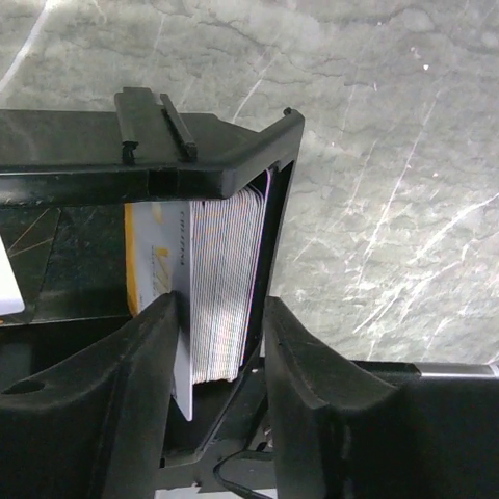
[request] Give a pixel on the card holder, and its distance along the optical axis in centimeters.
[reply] [48, 172], 9.8 centimetres
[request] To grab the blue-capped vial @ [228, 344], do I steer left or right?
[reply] I can't see the blue-capped vial here.
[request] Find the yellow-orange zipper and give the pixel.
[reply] I can't spot any yellow-orange zipper.
